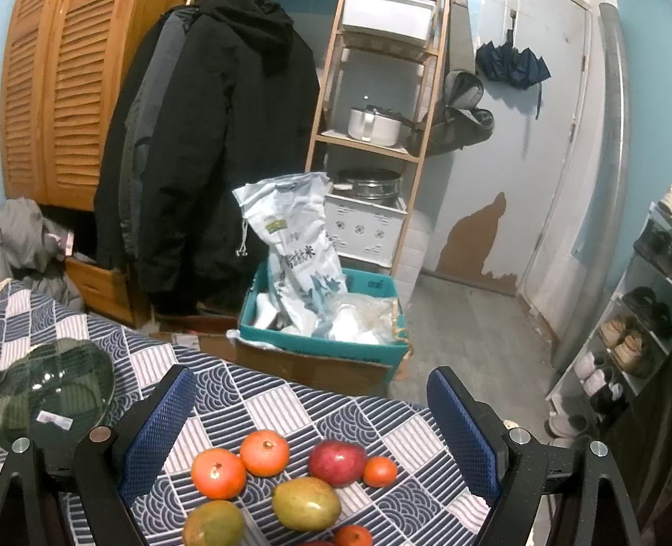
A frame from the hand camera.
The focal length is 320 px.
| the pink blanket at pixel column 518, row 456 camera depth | Not in this picture |
| pixel of the small orange mandarin | column 379, row 471 |
| teal crate (x, y) | column 320, row 342 |
| the red apple at pixel column 337, row 463 range from camera | 32.1 cm |
| yellow-green mango in view | Yep |
